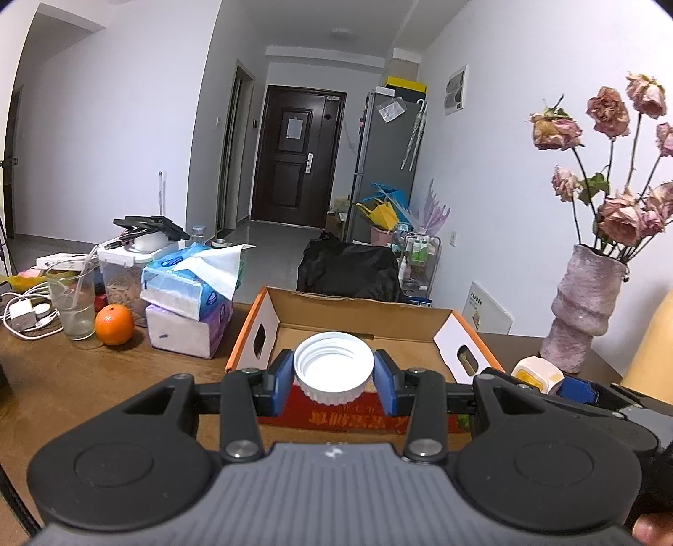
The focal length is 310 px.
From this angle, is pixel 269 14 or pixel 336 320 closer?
pixel 336 320

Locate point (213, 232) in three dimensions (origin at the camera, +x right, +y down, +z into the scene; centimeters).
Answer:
(-134.2, -52.9, 325.9)

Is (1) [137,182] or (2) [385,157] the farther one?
(2) [385,157]

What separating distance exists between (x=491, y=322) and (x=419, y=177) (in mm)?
1790

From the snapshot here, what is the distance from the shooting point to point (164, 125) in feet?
7.08

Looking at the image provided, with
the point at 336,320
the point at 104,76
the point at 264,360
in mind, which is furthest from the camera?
the point at 104,76

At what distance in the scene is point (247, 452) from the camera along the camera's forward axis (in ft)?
0.19

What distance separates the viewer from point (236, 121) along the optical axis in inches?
136.92

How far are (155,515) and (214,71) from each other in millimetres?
3114

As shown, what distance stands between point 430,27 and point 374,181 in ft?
5.62

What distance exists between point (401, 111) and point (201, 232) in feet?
7.18

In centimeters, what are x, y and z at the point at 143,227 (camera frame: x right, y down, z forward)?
(-28.9, -7.9, 40.7)

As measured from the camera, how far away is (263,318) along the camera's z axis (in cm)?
44.2

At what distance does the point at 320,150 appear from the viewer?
436.8 cm

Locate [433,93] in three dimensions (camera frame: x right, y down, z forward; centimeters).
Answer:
(88.8, -169.3, 238.7)

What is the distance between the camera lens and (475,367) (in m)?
0.41

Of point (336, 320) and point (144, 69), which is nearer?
point (336, 320)

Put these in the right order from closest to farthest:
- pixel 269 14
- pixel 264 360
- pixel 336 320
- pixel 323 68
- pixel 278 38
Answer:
pixel 264 360 < pixel 336 320 < pixel 269 14 < pixel 278 38 < pixel 323 68

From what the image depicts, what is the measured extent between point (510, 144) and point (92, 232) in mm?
3455

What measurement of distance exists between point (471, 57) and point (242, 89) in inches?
114.28

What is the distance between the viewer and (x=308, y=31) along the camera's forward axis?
2995mm

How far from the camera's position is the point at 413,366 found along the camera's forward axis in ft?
1.53

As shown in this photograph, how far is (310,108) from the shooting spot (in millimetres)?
4130
